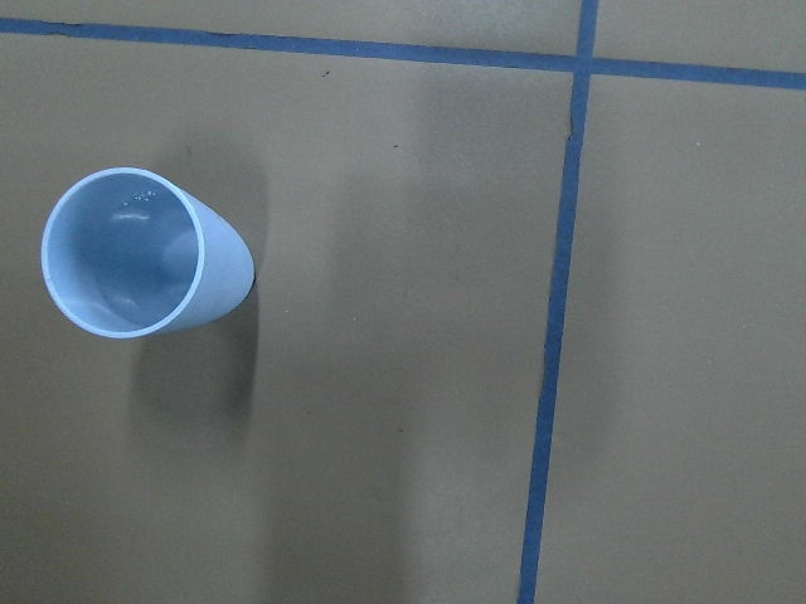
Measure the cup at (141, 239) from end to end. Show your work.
Actual span ≈ 7.8 cm
Edges: (127, 168), (161, 333)
Span in the image = √((161 - 127)² + (333 - 168)²) = 168 px
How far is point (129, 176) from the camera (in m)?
0.271
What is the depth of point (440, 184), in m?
0.360
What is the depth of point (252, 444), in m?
0.364
